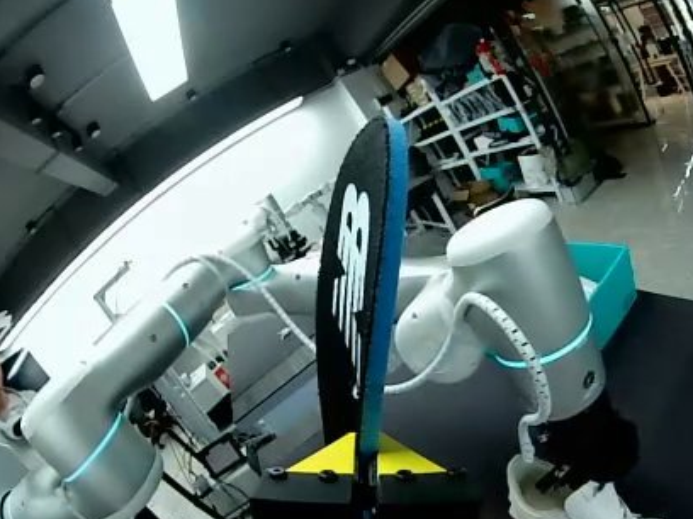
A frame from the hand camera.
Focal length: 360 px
Operator: Estimate depth: pixel (x=262, y=34).
Robot: The camera is separated from pixel (x=262, y=34) by 3.8 m.
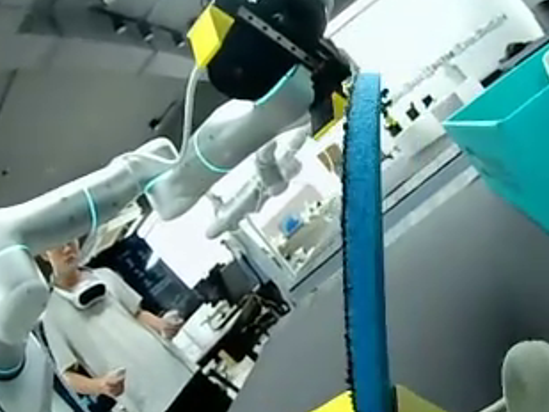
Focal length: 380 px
Operator: Estimate depth: pixel (x=123, y=128).
Robot: The camera is separated from pixel (x=123, y=128) by 4.8 m.
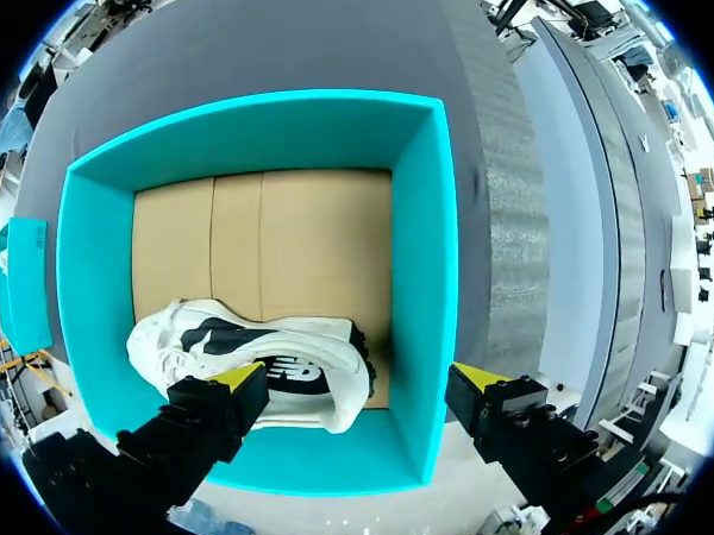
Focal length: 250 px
Operator: Estimate depth: pixel (x=407, y=326).
Robot: The camera is separated from pixel (x=407, y=326) by 0.2 m.
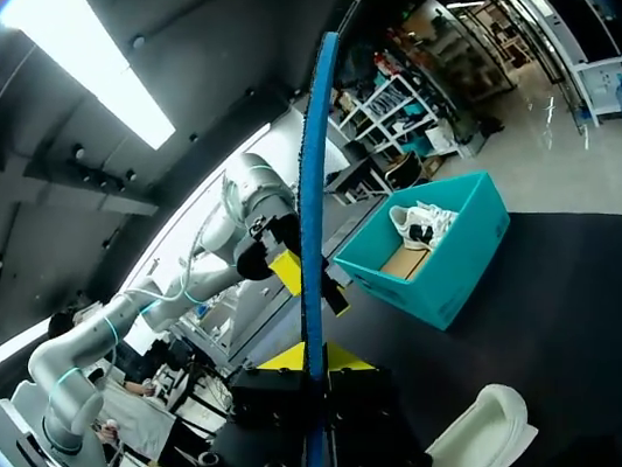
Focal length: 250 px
Operator: Estimate depth: pixel (x=221, y=147).
Robot: The camera is separated from pixel (x=221, y=147) by 4.5 m.
